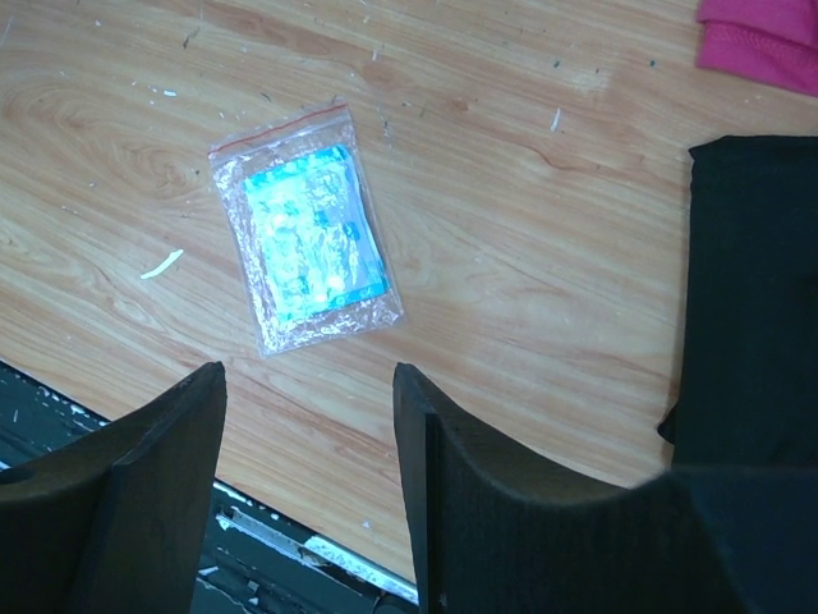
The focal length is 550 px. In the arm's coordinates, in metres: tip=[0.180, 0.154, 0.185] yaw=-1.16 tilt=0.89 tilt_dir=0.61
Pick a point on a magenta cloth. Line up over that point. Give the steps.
Magenta cloth: pixel (795, 45)
Where the gripper would land: (389, 337)
Gap right in the picture ≈ 0.190 m
Gap up in the picture ≈ 0.139 m
Picture right, in the arm's axes = (cos(yaw), sin(yaw)) = (cos(-1.16), sin(-1.16)) = (0.399, -0.917)
Picture up, in the arm's axes = (-sin(yaw), cos(yaw)) = (0.917, 0.399)
Move = gap right × picture right + gap up × picture up = 0.190 × (0.399, -0.917) + 0.139 × (0.917, 0.399) = (0.203, -0.119) m
Goal = tip + move = (0.180, 0.154) + (0.203, -0.119) = (0.383, 0.035) m
Length of the move = √(0.203² + (-0.119)²) = 0.235 m
Lined up before moving (within 0.02 m)? 0.235 ≥ 0.02, so no
